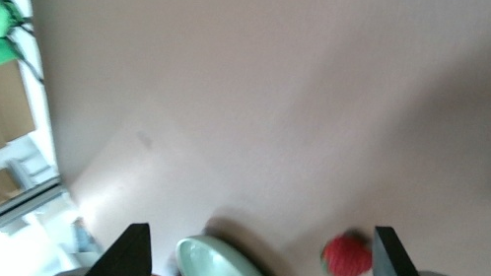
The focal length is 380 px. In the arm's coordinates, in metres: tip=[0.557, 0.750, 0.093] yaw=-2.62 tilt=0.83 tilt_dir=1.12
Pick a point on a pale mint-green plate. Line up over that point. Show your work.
Pale mint-green plate: pixel (212, 266)
Going straight down, the gripper lands at: (374, 137)
Offset right in the picture ~ -0.201 m
Offset up in the picture ~ -0.307 m
Picture right, in the arm's axes = (cos(yaw), sin(yaw)) = (cos(-2.62), sin(-2.62)) = (-0.867, -0.498)
Picture up, in the arm's axes = (-sin(yaw), cos(yaw)) = (0.498, -0.867)
Move = offset right * picture right + offset up * picture up = -0.201 * (-0.867, -0.498) + (-0.307) * (0.498, -0.867) = (0.021, 0.366) m
Target = tip + move = (0.557, 0.750) + (0.021, 0.366) = (0.578, 1.116) m
Length of the move = sqrt(0.021**2 + 0.366**2) = 0.367 m
Lined up to begin with (within 0.02 m)? 0.367 >= 0.02, so no
